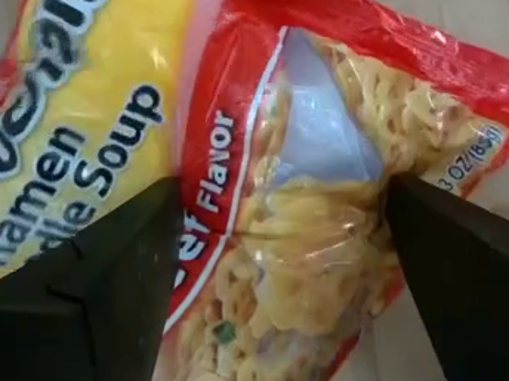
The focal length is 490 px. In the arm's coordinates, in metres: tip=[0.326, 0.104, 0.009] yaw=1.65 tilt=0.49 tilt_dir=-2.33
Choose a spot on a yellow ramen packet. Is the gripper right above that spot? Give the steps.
Yellow ramen packet: pixel (222, 139)
Going straight down, the gripper lands at: (294, 206)
Offset right in the picture ~ -0.011 m
Offset up in the picture ~ 0.015 m
Picture right, in the arm's axes = (cos(yaw), sin(yaw)) = (cos(1.65), sin(1.65)) = (-0.079, 0.997)
Picture up, in the arm's axes = (-sin(yaw), cos(yaw)) = (-0.997, -0.079)
Move = offset right * picture right + offset up * picture up = -0.011 * (-0.079, 0.997) + 0.015 * (-0.997, -0.079) = (-0.014, -0.012) m
Target = tip + move = (0.326, 0.104) + (-0.014, -0.012) = (0.312, 0.092) m
Distance to move = sqrt((-0.014)**2 + (-0.012)**2) = 0.018 m
Lined up (within 0.02 m)? 0.018 < 0.02, so yes
